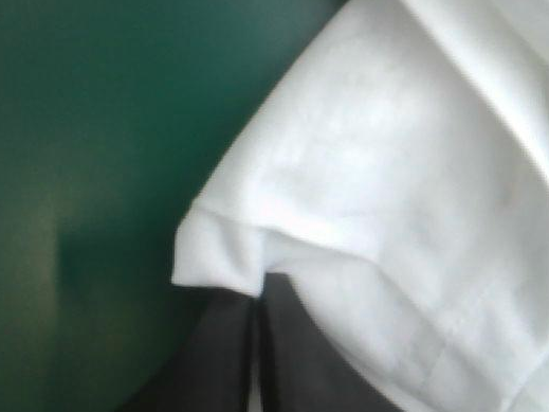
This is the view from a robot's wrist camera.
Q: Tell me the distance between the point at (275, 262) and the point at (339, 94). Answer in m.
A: 0.038
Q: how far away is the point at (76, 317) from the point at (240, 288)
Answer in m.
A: 0.040
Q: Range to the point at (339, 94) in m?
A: 0.106
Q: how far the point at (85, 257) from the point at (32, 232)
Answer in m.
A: 0.013
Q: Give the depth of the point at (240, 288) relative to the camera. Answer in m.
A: 0.107
